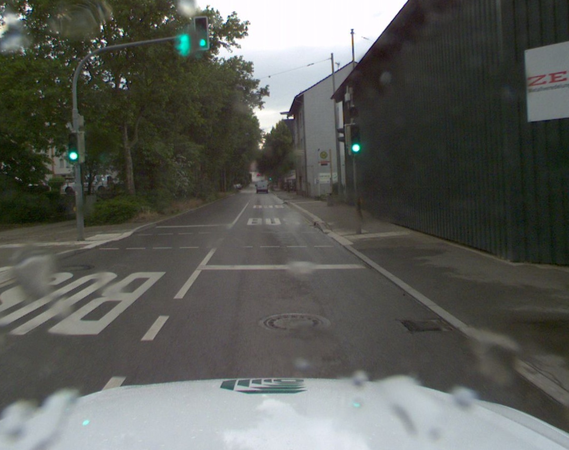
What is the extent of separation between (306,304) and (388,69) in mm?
11927

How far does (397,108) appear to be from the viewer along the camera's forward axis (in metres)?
15.9

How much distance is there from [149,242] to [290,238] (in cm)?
410

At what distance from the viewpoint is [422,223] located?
14.2 m

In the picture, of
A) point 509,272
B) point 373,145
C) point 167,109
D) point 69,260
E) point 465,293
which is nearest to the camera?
point 465,293

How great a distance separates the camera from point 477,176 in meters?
10.4

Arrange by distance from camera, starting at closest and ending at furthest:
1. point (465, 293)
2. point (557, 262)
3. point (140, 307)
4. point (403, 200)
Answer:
point (140, 307), point (465, 293), point (557, 262), point (403, 200)

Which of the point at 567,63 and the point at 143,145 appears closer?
the point at 567,63

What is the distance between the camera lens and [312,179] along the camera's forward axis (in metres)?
50.2

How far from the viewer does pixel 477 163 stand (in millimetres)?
10388

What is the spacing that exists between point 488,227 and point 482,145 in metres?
1.60

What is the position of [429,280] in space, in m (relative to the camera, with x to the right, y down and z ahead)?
(2.21, 0.83, 8.15)

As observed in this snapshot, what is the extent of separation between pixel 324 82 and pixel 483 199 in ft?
136

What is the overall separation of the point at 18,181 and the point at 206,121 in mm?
15748

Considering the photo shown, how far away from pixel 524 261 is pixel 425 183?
4.90 metres

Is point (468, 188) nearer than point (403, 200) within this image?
Yes

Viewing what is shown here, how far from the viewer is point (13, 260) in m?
10.1

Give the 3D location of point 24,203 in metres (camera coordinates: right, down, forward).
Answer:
(-13.62, -1.13, 25.76)

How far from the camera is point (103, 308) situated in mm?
6530

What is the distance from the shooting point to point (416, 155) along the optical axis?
1423 centimetres

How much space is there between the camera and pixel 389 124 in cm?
1694

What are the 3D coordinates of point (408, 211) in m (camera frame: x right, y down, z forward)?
(3.63, -0.44, 15.43)

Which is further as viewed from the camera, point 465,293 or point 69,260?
point 69,260
